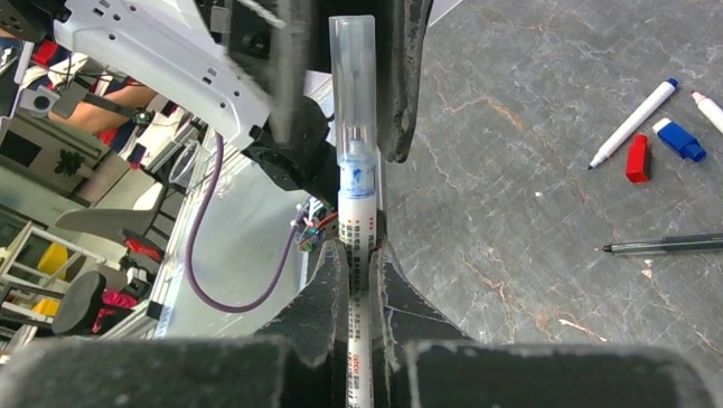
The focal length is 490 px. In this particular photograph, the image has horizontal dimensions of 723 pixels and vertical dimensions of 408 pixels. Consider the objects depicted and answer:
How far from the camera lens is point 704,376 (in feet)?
0.817

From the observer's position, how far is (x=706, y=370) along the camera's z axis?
0.250 meters

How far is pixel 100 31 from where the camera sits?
415mm

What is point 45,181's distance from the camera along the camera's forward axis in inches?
222.74

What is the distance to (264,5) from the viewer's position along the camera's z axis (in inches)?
6.55

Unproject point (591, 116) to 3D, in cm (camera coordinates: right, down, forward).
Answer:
(18.7, -7.1, 38.7)

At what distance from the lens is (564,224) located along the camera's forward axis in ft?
1.166

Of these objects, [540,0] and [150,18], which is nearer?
[150,18]

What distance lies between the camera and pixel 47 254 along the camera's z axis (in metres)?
4.839

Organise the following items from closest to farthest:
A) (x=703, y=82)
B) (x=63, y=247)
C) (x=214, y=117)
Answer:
(x=703, y=82) → (x=214, y=117) → (x=63, y=247)

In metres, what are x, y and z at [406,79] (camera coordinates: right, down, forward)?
(0.012, -0.033, 0.126)

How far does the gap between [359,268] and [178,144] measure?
1400 millimetres

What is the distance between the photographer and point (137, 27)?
43.0 centimetres

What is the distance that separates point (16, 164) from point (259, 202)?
601.8cm

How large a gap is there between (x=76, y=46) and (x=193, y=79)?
3.94 inches

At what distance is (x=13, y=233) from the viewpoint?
5.437 metres

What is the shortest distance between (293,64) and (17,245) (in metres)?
5.205

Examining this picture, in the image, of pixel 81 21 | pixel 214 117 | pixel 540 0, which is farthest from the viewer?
pixel 540 0

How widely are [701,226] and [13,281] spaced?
4756mm

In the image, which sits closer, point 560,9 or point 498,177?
point 498,177

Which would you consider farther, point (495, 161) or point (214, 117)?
point (214, 117)

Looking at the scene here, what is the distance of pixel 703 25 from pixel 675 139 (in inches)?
4.40

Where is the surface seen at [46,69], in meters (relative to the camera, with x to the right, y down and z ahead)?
(-0.528, -0.226, 0.808)
